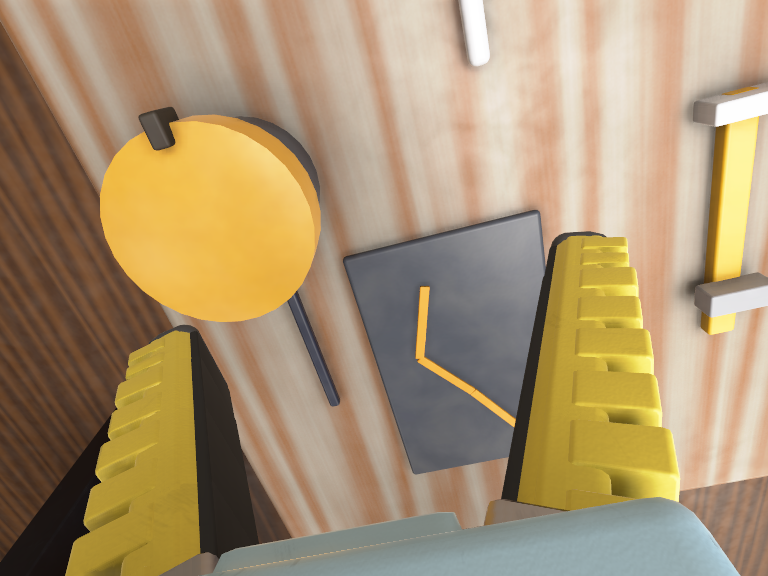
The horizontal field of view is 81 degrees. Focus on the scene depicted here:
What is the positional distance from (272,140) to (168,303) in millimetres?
118

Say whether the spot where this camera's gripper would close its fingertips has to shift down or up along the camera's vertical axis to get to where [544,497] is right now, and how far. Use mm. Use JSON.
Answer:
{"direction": "down", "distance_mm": 18}

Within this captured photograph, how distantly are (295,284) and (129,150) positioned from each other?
4.40 inches

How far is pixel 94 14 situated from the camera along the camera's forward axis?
287 mm

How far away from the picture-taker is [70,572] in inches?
2.66

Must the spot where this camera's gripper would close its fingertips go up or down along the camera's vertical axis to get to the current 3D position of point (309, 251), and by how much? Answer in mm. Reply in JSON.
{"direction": "up", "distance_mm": 31}

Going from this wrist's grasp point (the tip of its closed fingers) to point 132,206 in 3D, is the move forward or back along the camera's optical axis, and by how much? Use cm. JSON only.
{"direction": "forward", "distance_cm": 10.4}

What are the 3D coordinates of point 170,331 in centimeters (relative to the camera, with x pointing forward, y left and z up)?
(13.6, 6.5, -1.3)

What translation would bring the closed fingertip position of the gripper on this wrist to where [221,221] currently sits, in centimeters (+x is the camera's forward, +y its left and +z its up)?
(10.9, 8.8, 4.7)

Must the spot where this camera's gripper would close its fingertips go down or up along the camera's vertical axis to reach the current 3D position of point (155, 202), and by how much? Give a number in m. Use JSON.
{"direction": "up", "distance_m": 0.057}

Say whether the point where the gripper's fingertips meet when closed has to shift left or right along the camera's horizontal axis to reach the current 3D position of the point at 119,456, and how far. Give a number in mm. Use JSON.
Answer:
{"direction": "left", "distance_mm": 50}

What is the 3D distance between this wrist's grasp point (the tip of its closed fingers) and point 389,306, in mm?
238

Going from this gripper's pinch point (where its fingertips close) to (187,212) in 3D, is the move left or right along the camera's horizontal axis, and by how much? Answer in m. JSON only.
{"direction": "left", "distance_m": 0.106}

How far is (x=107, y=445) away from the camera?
0.09 metres

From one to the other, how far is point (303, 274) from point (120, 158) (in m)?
0.11

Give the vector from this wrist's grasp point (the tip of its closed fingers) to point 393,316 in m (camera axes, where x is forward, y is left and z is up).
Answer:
(0.243, -0.010, -0.014)

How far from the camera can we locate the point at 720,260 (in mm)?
355

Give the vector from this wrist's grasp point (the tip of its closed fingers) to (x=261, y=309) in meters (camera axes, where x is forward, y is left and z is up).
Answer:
(0.137, 0.074, -0.003)

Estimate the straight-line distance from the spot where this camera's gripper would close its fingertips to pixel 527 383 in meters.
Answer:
0.07

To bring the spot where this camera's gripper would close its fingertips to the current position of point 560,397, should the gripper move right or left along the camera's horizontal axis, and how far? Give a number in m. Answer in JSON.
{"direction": "right", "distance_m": 0.031}
